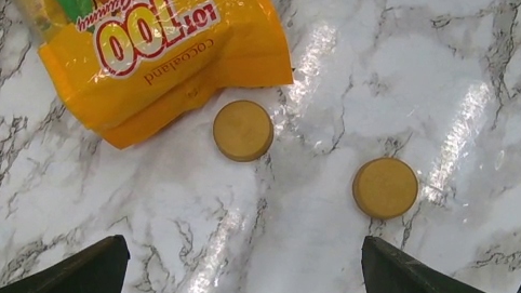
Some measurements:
If the orange snack packet at (152,20) rolls and bumps the golden-orange round plastic screw cap at (385,183), does the golden-orange round plastic screw cap at (385,183) get pushed left or right as the camera sees it?
Right.
In the camera's view, which way would the golden-orange round plastic screw cap at (385,183) need to slide to line up with the orange snack packet at (152,20): right or left?
Left.
Moving your eyes downward from the top of the picture, which do you hit first: the golden-orange round plastic screw cap at (385,183) or the orange snack packet at (152,20)?
The orange snack packet.
